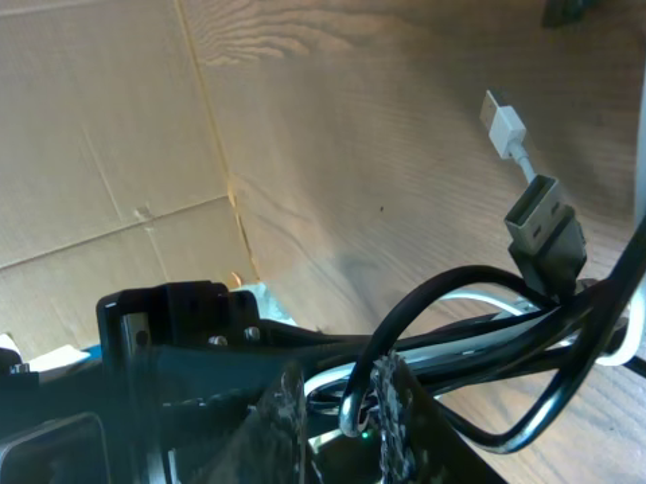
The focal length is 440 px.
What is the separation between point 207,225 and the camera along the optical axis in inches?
35.37

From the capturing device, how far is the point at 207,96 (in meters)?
0.802

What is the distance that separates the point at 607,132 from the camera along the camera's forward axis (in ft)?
0.520

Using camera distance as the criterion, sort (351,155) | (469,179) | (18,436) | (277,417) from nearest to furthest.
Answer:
(277,417) → (18,436) → (469,179) → (351,155)

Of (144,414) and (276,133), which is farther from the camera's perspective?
(276,133)

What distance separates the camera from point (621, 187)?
0.161m

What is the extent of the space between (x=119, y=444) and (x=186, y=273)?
79.2 centimetres

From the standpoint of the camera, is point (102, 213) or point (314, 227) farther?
point (102, 213)

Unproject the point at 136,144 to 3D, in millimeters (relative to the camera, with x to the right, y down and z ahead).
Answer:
(-337, -177, 793)

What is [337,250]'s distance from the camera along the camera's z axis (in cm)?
46.6

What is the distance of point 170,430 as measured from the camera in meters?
0.150

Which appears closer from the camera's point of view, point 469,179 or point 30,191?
point 469,179

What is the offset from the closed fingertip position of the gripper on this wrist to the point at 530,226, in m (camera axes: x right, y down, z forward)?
(0.052, -0.038, 0.016)

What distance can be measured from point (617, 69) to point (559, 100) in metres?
0.025

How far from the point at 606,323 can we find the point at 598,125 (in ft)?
0.302

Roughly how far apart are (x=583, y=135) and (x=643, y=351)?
92 mm

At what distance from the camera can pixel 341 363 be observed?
0.139 meters

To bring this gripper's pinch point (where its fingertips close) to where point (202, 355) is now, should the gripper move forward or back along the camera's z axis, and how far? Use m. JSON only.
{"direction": "forward", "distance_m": 0.056}

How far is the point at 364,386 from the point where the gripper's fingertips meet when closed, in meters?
0.033

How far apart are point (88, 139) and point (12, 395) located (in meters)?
0.739

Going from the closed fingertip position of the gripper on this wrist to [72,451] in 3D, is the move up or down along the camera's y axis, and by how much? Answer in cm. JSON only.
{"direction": "down", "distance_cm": 2.5}

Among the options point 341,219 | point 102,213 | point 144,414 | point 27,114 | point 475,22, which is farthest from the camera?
point 102,213

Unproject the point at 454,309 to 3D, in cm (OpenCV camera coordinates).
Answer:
(8.9, 4.6, 29.6)

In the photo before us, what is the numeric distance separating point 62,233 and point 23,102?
0.226 m

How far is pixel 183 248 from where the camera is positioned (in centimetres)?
89.4

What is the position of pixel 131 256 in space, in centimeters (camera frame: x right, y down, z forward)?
(-37.4, 2.7, 85.6)

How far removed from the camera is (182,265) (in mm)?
906
